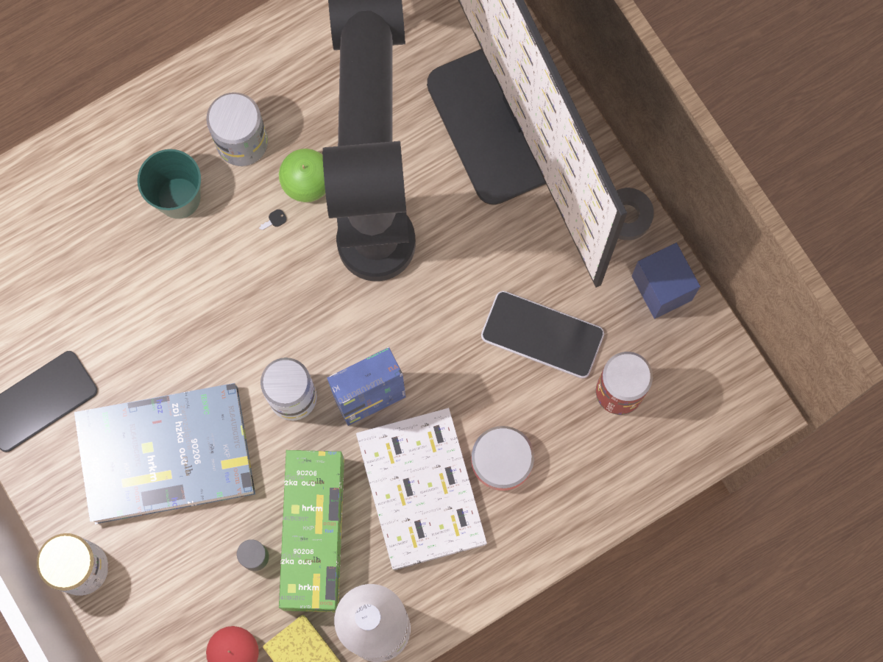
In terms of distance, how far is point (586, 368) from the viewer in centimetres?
245.1

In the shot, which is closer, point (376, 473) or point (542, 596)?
point (376, 473)

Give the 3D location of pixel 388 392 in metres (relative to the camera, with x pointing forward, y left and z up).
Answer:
(2.352, 0.071, -0.081)

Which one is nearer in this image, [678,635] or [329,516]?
[329,516]

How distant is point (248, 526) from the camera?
241.6cm

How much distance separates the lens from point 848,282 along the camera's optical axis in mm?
3284

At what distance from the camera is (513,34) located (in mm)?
2200

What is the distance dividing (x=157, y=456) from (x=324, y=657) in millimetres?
352

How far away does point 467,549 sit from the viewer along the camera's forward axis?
2.41m

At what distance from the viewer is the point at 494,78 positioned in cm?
253.8

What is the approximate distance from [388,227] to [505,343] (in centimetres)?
26.5

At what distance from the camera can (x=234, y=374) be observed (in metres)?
2.46

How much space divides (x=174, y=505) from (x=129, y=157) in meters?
0.51

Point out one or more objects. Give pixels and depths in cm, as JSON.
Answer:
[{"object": "bottle", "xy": [372, 623], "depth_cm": 208.1}, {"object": "box", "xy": [368, 386], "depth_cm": 227.4}]

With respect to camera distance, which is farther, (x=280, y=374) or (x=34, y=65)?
(x=34, y=65)

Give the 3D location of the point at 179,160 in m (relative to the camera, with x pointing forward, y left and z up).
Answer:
(2.458, 0.362, 0.236)

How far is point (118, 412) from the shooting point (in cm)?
241.4

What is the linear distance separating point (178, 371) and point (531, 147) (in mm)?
576
